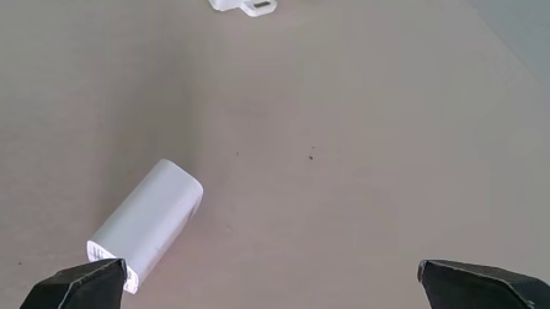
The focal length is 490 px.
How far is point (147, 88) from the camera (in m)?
0.237
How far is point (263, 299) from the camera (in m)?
0.215
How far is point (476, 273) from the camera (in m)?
0.083
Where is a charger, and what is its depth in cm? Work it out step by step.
Pixel: (148, 225)
Edges: (121, 204), (171, 243)
Apparent size = √((171 - 121)² + (243 - 204)²) = 63 px
Real size ≈ 2.6 cm
Depth = focal length · real size / apparent size = 490 · 2.6 / 63 = 20.2 cm
